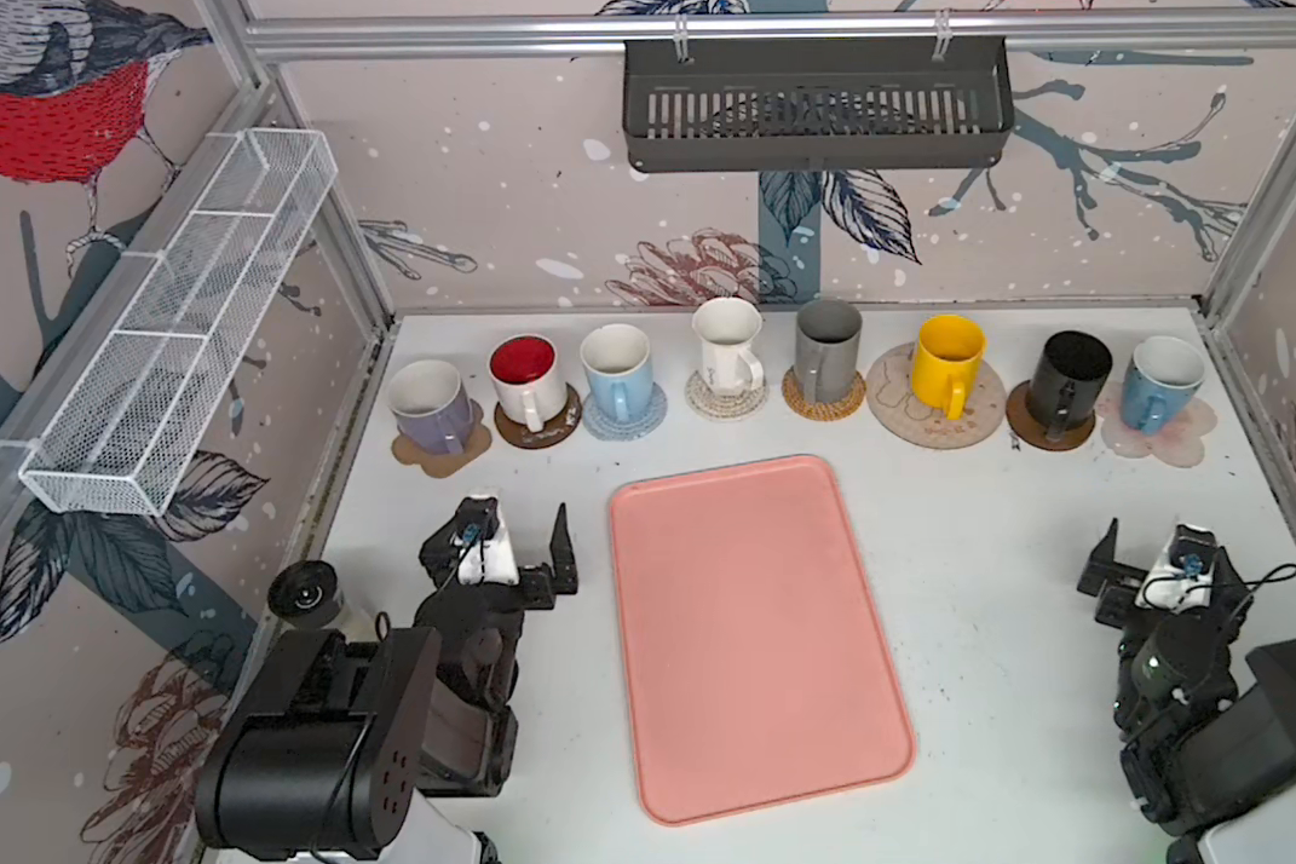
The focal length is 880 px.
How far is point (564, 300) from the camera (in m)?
1.274
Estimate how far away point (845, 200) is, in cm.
115.9
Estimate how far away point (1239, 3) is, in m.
0.947
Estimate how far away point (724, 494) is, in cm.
103.8
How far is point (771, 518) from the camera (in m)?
1.020
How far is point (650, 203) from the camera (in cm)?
114.7
